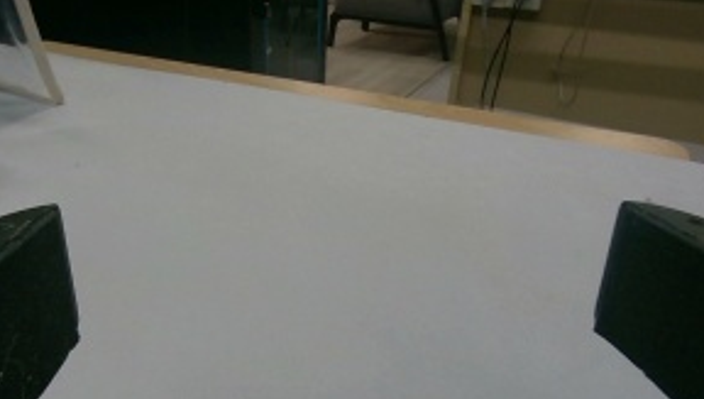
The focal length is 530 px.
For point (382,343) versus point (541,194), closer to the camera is point (382,343).
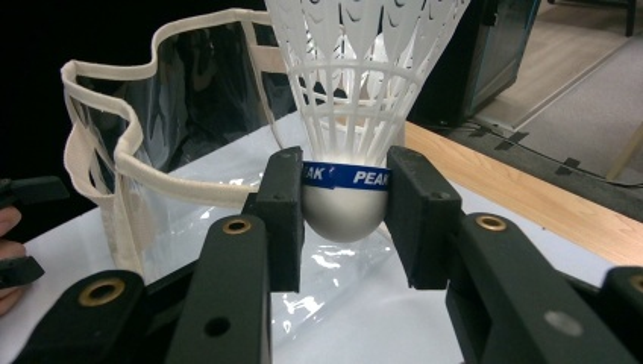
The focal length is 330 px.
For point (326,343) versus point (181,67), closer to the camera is point (326,343).
